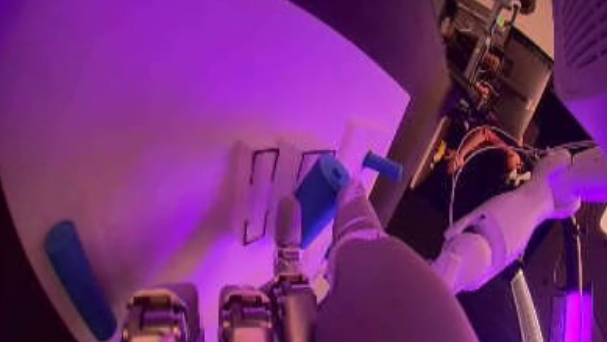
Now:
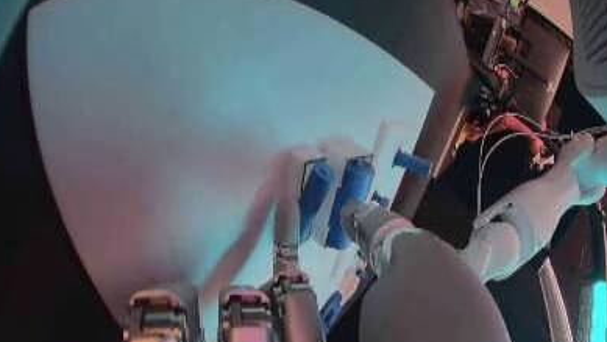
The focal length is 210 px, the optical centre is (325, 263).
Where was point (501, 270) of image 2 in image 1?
[472, 281]
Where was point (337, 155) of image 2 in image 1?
[292, 147]
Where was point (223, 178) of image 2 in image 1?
[166, 164]
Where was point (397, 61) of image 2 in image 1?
[367, 57]
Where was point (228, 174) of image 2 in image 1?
[171, 160]
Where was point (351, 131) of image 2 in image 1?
[314, 126]
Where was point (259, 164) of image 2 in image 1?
[206, 152]
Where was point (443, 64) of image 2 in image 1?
[421, 70]
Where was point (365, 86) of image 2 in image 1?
[330, 79]
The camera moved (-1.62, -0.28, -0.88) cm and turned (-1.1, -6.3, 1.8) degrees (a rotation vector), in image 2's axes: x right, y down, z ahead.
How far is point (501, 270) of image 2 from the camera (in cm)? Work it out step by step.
Same point in image 1: (472, 281)
Lens distortion: too large to triangulate
Depth by eye ≈ 30.6 cm
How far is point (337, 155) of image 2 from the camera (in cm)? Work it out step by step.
Same point in image 1: (292, 147)
Lens distortion: too large to triangulate
Depth by eye ≈ 13.0 cm
